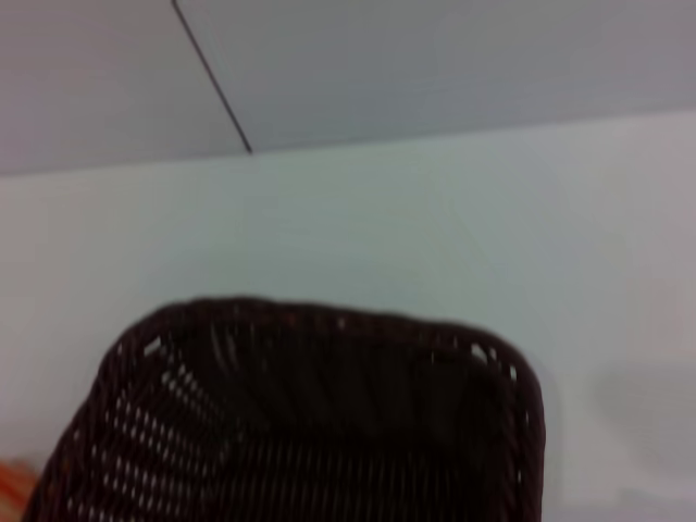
Relative to the camera, the spot at (247, 469) sits at a depth of 0.433 m.
From the lens, the spot at (262, 122) is about 0.539 m away.
By my estimate, the white bench at (436, 239) is 0.493 m from the camera.
From the lens, the black basket at (315, 436) is about 0.432 m away.
The image puts the spot at (306, 188) at a depth of 0.546 m.
